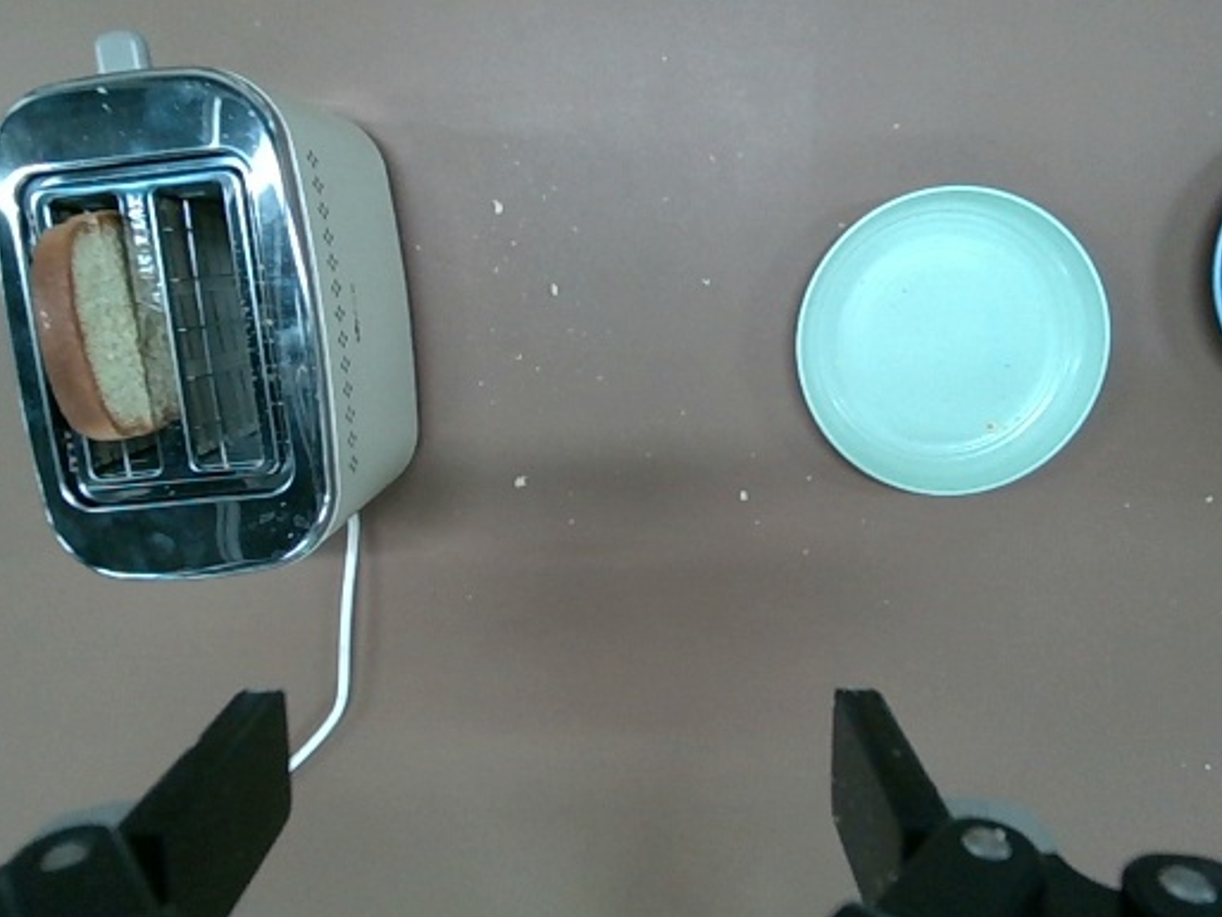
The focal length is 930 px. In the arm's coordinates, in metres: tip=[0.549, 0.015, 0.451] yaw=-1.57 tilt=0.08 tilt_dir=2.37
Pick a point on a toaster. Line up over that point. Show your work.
Toaster: at (203, 320)
Where the gripper would land: (646, 353)
Gap right in the image ≈ -0.224 m
Gap up in the image ≈ 0.040 m
Image right, in the arm's axes = (cos(yaw), sin(yaw)) = (cos(-1.57), sin(-1.57)) = (0.001, -1.000)
Image up, in the arm's axes = (-sin(yaw), cos(yaw)) = (1.000, 0.001)
Move = gap right * image right + gap up * image up = -0.224 * (0.001, -1.000) + 0.040 * (1.000, 0.001) = (0.040, 0.224) m
Target = tip + move = (0.549, 0.015) + (0.040, 0.224) = (0.589, 0.239) m
Length of the move = sqrt(0.040^2 + 0.224^2) = 0.228 m
Lined up already (within 0.02 m)? 0.228 >= 0.02, so no
